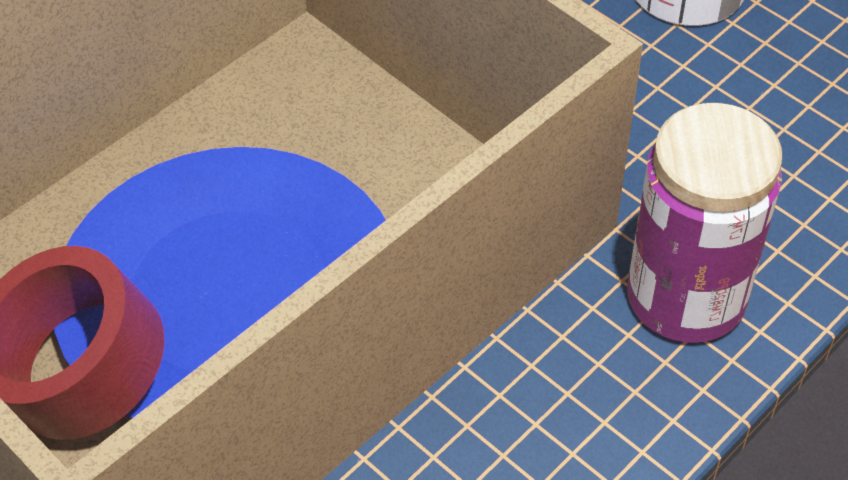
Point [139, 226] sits 0.96 m from the camera.
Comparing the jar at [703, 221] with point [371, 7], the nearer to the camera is the jar at [703, 221].
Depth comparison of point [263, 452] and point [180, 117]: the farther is point [180, 117].
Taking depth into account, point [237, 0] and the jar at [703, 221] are 0.38 m apart.
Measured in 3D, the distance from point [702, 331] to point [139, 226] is 0.36 m.
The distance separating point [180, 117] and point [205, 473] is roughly 0.35 m.
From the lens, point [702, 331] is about 0.90 m away.
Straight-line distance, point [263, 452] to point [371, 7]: 0.35 m.
